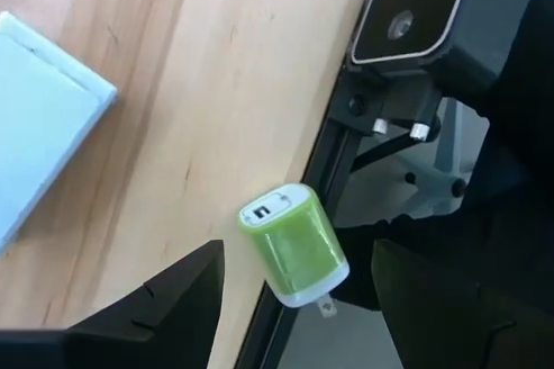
lateral gap from the gripper to the small lime-green charger cube:
Left: 0.2 cm
the flat white box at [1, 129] left or right of hand:
Left
the small lime-green charger cube depth:
12.2 cm
Vertical TCP aim correction toward the flat white box (wrist cam):
Up
